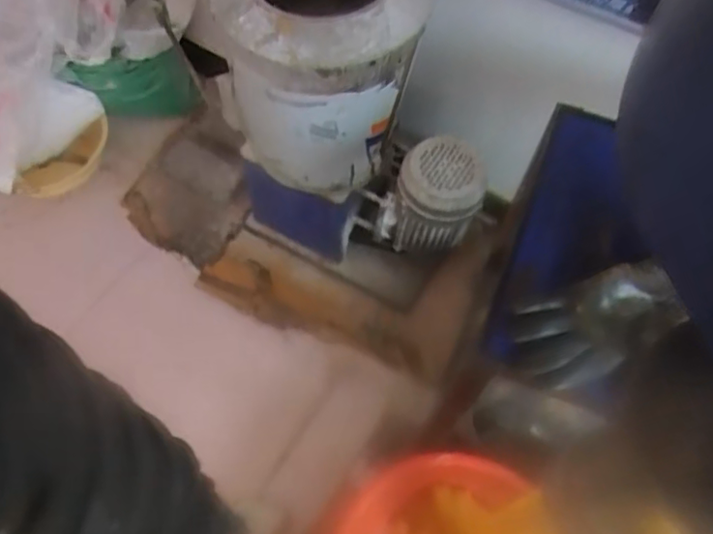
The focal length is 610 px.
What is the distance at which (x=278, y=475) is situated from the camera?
138.6cm

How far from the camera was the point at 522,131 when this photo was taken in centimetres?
137.6

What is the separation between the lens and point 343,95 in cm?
90.8

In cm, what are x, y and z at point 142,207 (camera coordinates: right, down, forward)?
(-54.2, -15.1, 149.9)

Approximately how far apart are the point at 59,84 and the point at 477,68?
96.9 centimetres

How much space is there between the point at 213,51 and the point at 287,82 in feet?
2.556

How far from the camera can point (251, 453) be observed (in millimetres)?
1413

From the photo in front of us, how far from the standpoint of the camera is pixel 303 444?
4.585ft

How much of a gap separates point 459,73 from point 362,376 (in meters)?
0.684

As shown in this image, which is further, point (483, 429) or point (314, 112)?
point (483, 429)

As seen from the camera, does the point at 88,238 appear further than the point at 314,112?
Yes

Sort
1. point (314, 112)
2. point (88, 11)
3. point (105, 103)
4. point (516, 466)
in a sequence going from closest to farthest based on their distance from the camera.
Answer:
point (314, 112) → point (516, 466) → point (88, 11) → point (105, 103)

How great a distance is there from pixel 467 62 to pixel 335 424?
82.5 cm

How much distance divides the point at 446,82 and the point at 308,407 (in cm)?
77.6

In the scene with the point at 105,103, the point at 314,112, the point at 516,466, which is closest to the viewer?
the point at 314,112

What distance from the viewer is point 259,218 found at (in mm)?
1446

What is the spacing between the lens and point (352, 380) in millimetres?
1392

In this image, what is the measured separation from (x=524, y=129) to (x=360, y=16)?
0.652 metres

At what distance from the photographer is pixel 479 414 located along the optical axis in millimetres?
1135

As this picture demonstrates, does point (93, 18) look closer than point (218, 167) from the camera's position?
Yes

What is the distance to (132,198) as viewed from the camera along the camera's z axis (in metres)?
1.518

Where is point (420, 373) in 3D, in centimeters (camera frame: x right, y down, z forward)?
(13.7, 23.2, 135.5)

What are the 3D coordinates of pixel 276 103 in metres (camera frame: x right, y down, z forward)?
(-0.128, -0.259, 0.948)
